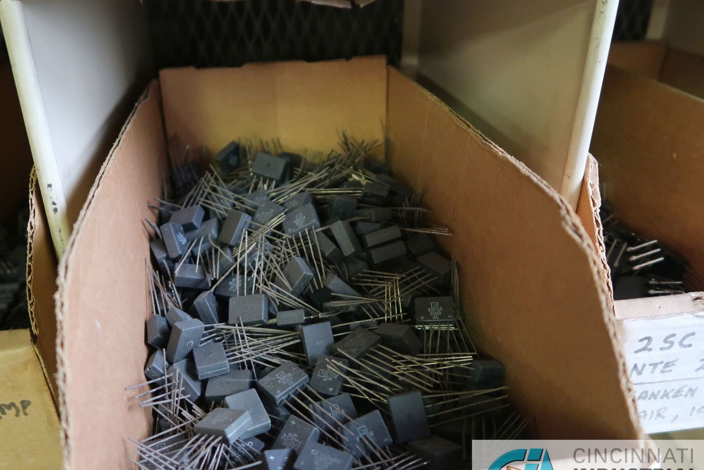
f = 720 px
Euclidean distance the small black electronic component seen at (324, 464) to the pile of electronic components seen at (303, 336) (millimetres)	77
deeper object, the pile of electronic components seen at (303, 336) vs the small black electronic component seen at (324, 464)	pile of electronic components
